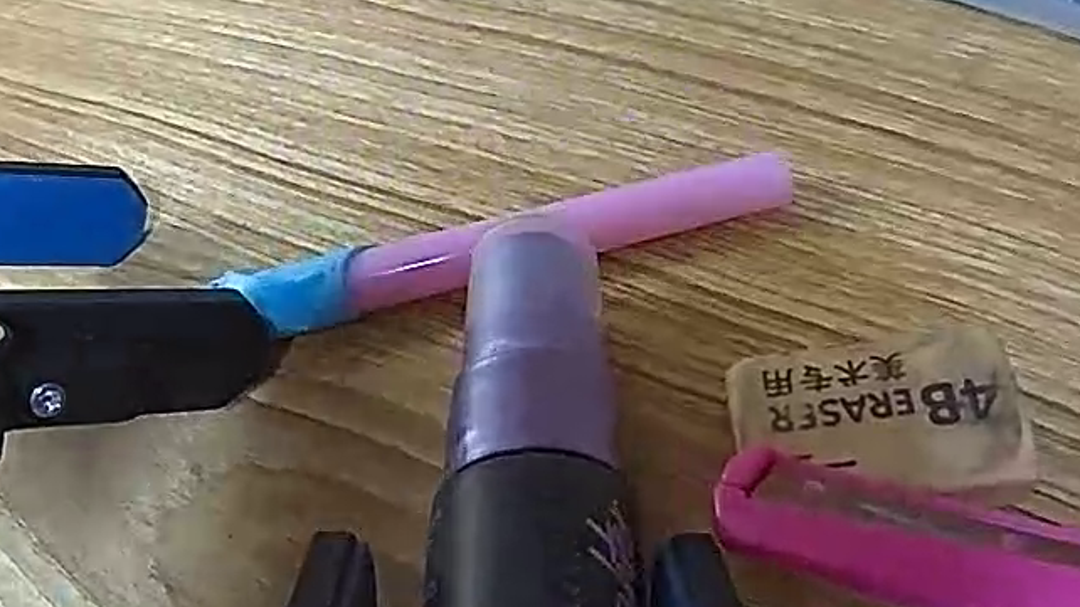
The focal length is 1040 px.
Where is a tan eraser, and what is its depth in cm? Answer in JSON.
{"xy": [885, 401], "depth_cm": 13.0}
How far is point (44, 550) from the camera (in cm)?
15.0
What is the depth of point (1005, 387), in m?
0.13
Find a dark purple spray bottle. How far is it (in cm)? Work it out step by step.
Pixel: (532, 543)
Edge pixels: (428, 543), (635, 543)
Size in pixels = 635 - 428 = 207 px
Physical size ~ 2.2 cm
Distance from the camera = focal length * physical size / size in pixels = 1040 * 2.2 / 207 = 11.1 cm
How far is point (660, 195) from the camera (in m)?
0.16
